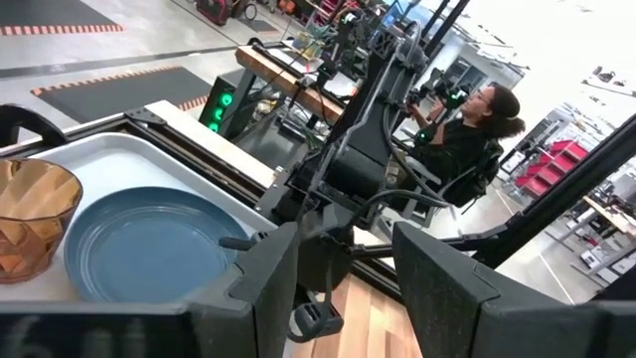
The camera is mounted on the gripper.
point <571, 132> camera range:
4.4 m
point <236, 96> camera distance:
1.7 m
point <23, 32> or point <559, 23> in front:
Point <23, 32>
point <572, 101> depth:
4.3 m
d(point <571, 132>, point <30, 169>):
5.6 m
